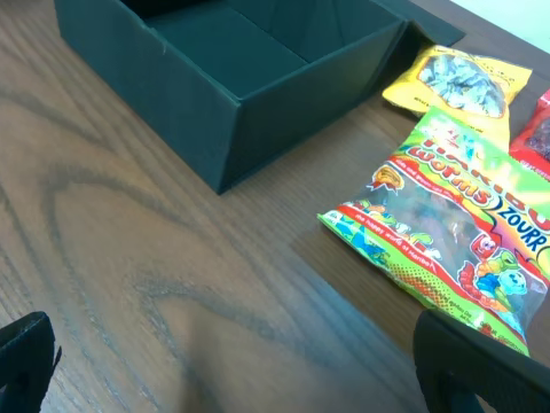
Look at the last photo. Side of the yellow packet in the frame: right.
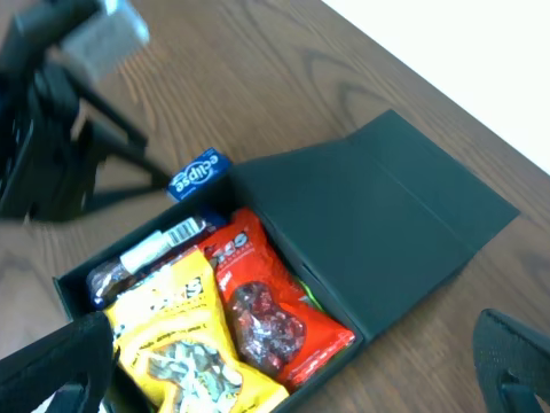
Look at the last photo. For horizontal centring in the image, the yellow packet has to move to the right.
